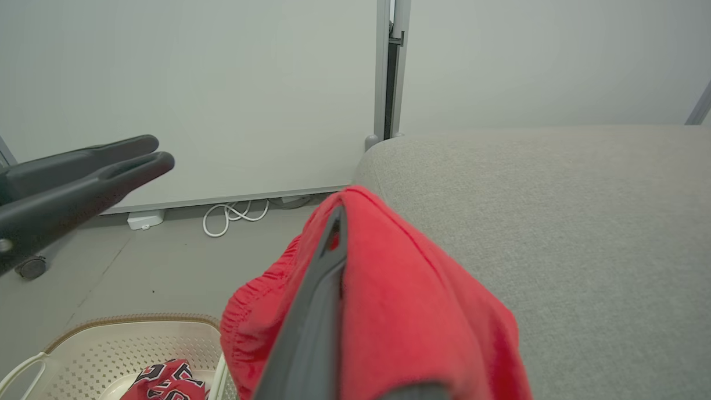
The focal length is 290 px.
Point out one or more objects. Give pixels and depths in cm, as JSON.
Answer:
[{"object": "lettered garment", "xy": [164, 385], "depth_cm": 39.6}, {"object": "basket", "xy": [71, 353], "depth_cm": 41.8}]

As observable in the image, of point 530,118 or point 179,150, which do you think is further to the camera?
point 530,118

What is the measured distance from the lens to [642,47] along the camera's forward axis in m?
0.748

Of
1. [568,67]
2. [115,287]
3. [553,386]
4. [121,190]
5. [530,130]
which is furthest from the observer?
[568,67]

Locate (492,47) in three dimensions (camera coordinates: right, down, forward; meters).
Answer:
(0.348, -0.386, 0.709)

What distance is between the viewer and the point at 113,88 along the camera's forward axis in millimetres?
638

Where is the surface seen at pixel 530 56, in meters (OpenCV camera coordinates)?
(0.462, -0.378, 0.733)

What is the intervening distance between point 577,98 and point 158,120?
3.821ft

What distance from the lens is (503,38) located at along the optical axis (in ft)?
2.293

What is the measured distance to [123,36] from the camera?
585 millimetres

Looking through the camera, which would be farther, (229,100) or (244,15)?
(229,100)

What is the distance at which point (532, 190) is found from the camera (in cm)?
34.2

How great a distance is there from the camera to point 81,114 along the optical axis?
2.156 feet

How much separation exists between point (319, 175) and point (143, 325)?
0.552 metres

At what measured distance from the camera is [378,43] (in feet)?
2.210

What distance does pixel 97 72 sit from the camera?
2.012 ft

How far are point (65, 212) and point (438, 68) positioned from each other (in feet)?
2.557

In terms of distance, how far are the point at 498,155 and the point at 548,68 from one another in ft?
1.783
